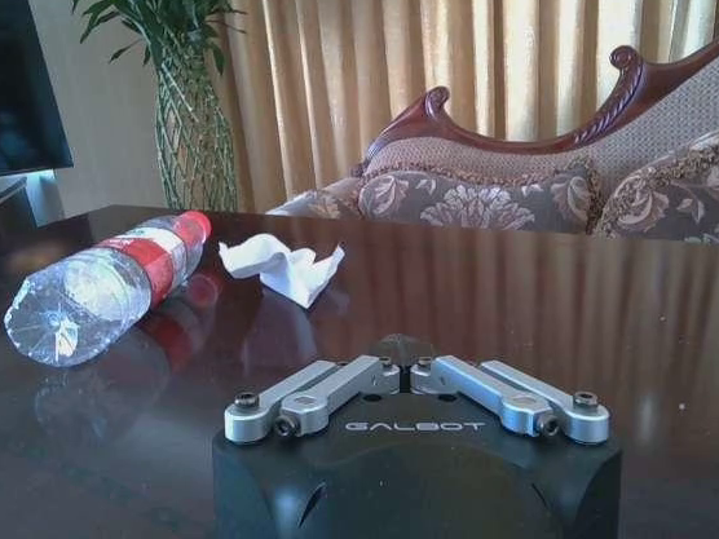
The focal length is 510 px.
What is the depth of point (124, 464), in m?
0.231
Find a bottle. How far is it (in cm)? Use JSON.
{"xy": [101, 287], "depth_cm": 30.9}
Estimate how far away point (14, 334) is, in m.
0.298
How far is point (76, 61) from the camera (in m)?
2.417
